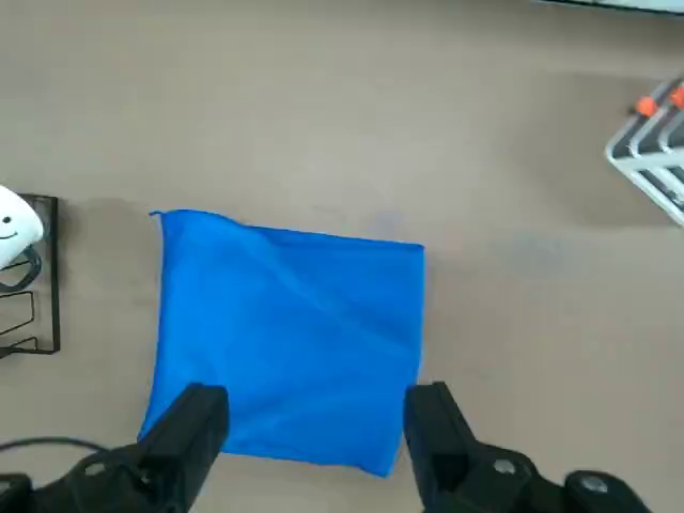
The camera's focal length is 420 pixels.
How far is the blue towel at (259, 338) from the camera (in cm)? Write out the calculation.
Physical size ≈ 37.9 cm
Edge pixels: (159, 323), (418, 363)
Size in the image = √((418 − 159)² + (363 − 323)²) = 262 px
Distance = focal length × physical size ÷ size in the image = 420 × 37.9 ÷ 262 = 60.8 cm
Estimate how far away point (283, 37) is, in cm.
54.6
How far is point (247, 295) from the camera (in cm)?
59.0
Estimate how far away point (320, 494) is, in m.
0.634
